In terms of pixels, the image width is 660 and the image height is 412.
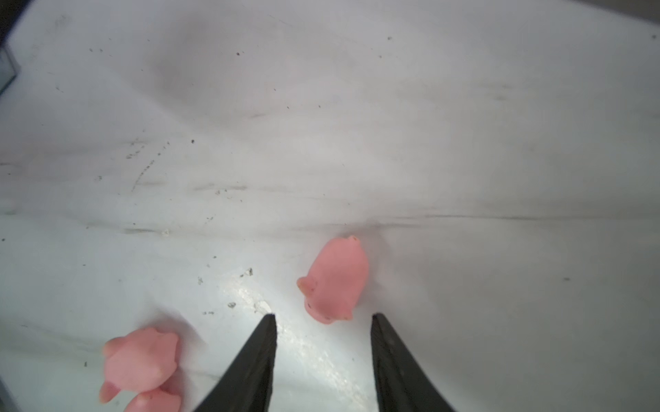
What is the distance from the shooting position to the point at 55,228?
202mm

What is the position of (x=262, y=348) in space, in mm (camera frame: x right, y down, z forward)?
(-20, 48, 79)

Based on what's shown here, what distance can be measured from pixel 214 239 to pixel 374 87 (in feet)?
0.49

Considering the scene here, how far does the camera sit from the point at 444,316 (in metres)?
0.13

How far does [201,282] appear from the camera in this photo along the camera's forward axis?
163 millimetres

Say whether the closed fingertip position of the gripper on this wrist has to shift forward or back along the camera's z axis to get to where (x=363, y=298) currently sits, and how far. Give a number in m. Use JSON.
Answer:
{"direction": "forward", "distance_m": 0.043}

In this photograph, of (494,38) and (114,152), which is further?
(114,152)

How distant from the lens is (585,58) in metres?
0.13

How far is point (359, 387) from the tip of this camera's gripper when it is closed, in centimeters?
6.6

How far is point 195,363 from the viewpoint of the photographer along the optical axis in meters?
0.16

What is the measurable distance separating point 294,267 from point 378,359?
2.88 inches

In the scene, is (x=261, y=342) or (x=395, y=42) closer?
(x=261, y=342)

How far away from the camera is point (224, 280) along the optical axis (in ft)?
0.53

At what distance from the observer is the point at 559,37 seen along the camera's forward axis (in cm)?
13.7

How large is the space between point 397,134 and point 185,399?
8.49 inches

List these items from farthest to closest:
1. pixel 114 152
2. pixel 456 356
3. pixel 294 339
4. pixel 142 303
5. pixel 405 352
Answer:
pixel 114 152 → pixel 142 303 → pixel 294 339 → pixel 456 356 → pixel 405 352

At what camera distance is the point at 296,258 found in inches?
5.96

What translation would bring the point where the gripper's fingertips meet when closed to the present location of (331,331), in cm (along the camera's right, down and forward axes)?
(0.5, 2.5, 4.5)

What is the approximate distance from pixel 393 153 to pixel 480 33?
91 millimetres

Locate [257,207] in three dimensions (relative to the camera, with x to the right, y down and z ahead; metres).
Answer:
(-0.045, 0.006, 0.163)

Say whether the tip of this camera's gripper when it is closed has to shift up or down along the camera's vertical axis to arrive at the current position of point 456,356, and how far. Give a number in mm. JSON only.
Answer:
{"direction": "down", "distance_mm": 29}

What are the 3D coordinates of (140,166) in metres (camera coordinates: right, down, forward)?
(-0.151, -0.024, 0.191)

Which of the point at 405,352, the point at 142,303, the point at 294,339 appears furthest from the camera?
the point at 142,303

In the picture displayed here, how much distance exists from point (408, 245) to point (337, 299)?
0.05m

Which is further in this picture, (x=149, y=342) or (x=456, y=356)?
(x=149, y=342)

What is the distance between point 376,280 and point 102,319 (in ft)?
0.69

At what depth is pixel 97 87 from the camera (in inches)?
8.56
